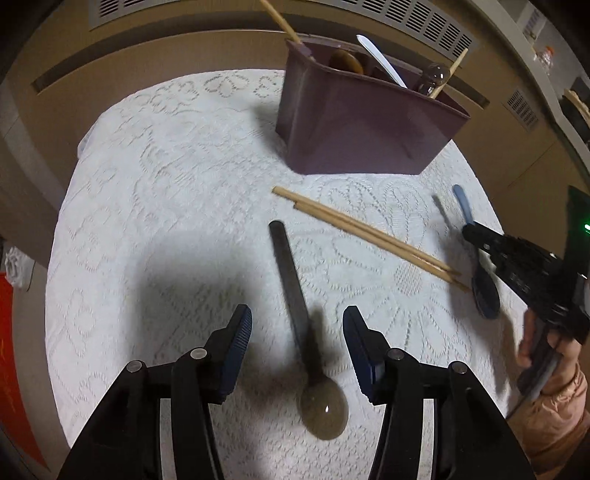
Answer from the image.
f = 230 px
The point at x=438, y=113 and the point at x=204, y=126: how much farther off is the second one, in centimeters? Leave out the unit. 5.2
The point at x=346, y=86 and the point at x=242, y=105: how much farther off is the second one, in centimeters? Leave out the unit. 10.5
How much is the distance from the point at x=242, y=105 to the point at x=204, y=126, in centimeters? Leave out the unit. 5.8
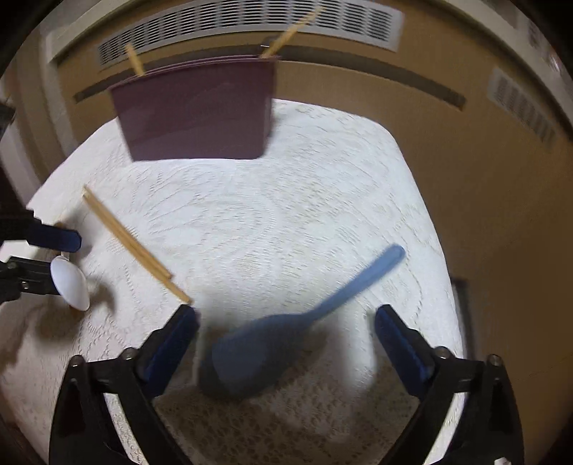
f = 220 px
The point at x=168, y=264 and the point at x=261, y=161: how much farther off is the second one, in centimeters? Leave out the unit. 7.6
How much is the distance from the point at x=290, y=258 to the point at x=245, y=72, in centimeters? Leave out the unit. 15.5
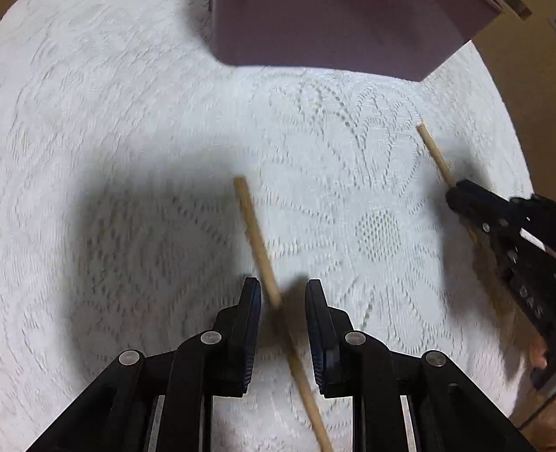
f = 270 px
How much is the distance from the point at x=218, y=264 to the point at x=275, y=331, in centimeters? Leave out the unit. 4.3
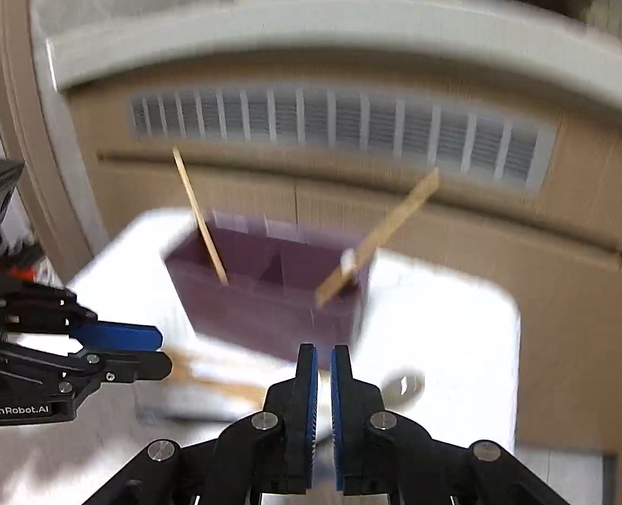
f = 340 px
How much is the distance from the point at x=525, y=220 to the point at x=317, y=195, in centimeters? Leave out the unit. 25.5
